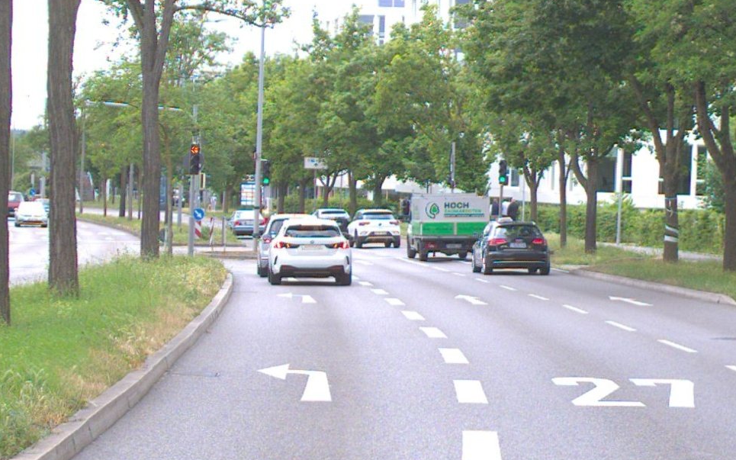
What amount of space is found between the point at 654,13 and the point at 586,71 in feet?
10.7

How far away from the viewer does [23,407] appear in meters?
15.4

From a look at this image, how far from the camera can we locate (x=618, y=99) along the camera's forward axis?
68.8 metres

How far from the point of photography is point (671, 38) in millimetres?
56061

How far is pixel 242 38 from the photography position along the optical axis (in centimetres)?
6761

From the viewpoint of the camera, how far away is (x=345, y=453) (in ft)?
55.0

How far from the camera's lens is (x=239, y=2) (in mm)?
56975

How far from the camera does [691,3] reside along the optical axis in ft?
165

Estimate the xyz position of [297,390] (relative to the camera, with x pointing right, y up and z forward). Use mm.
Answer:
(-618, -1398, 22852)

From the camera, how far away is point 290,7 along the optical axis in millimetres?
57626

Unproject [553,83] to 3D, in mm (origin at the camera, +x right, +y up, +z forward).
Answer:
(4970, 3901, 70152)

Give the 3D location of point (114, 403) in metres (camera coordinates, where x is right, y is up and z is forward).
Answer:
(-1.80, -1.22, 18.58)

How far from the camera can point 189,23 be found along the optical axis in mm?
57038
